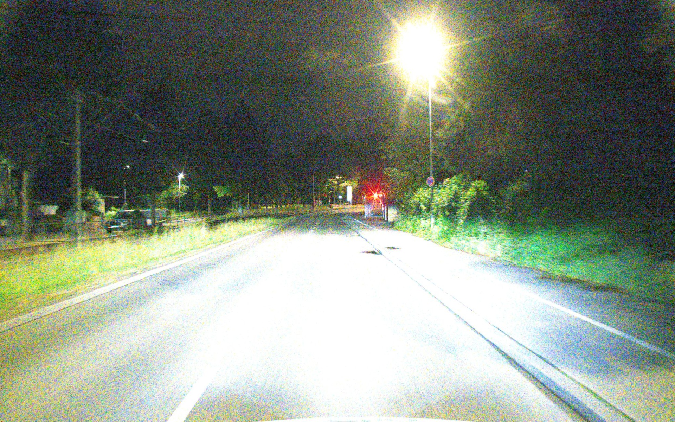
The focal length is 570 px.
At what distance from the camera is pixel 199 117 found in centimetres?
7255

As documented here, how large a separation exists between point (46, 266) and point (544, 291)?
9.45m

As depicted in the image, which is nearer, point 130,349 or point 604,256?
point 130,349

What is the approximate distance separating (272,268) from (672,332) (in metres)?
10.0

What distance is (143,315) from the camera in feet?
27.2

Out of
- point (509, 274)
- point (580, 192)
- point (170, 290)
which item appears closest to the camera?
point (170, 290)

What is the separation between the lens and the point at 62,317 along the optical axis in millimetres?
8291

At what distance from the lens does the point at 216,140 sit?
70.0 m

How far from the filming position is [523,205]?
45.2 feet

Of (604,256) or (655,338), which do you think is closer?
(655,338)

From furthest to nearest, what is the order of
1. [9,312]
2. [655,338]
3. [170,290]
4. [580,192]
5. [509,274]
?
1. [580,192]
2. [509,274]
3. [170,290]
4. [9,312]
5. [655,338]

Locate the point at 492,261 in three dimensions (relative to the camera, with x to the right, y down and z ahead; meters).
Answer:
(3.85, 1.32, 14.60)

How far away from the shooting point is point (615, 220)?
519 inches

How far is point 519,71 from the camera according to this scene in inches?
675

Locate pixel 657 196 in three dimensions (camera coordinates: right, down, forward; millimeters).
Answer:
(7267, -237, 13124)

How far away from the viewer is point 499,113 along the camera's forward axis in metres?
19.6

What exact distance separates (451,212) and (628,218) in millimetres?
9819

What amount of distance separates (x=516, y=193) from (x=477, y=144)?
13.1ft

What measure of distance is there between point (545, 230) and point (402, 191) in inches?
1024

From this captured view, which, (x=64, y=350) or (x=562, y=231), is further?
(x=562, y=231)

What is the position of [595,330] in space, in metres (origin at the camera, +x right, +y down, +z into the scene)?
(2.91, 1.34, 6.54)

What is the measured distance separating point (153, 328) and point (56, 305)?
220cm

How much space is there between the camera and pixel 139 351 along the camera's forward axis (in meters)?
6.24
